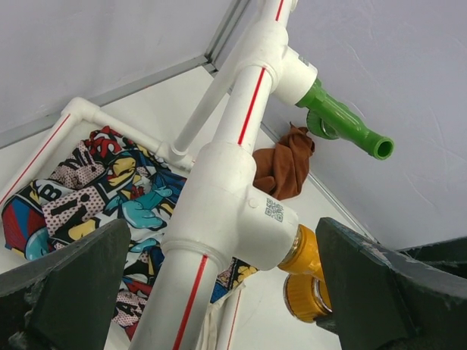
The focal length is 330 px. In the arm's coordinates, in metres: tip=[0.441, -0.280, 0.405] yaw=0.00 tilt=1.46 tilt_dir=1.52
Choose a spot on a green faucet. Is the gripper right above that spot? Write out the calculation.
Green faucet: at (333, 123)
Where the gripper would land: (221, 223)
Offset right in the picture: about 0.117 m
Offset up in the picture: about 0.130 m
Picture right, in the arm's axes = (cos(yaw), sin(yaw)) = (cos(0.00), sin(0.00)) = (1.000, 0.000)
Picture up, in the arm's axes = (-sin(yaw), cos(yaw)) = (0.000, 1.000)
Move = offset right * picture right + offset up * picture up = 0.117 * (1.000, 0.000) + 0.130 * (0.000, 1.000) = (0.117, 0.130) m
Target = tip + move = (0.441, -0.280) + (0.117, 0.130) = (0.558, -0.150) m
Length of the move = sqrt(0.117^2 + 0.130^2) = 0.175 m
Lined up (within 0.02 m)? 0.175 >= 0.02, so no
